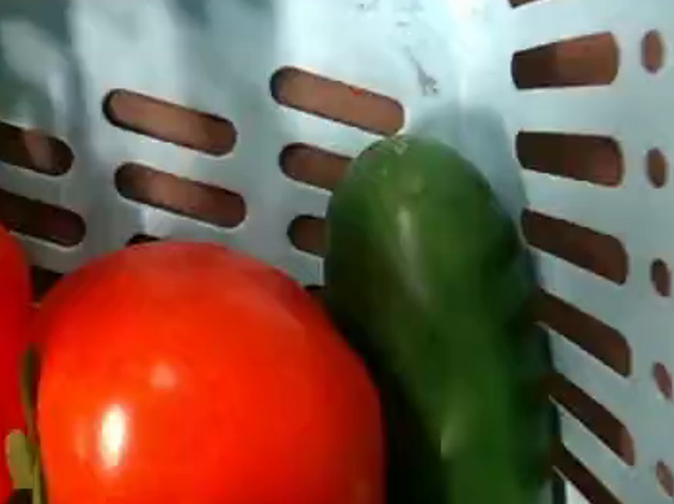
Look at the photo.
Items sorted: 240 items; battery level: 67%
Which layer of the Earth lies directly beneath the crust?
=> The mantle lies directly beneath the Earth's crust.
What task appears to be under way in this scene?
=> Handling produce in a basket
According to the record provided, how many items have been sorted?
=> A total of 240 items have been sorted.
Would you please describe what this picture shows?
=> The picture shows a dark green cucumber beside a large red tomato in a pale blue slotted plastic basket, with part of another red item at the left edge.
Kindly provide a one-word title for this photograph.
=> Produce
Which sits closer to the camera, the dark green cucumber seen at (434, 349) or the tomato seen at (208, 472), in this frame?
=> The tomato.
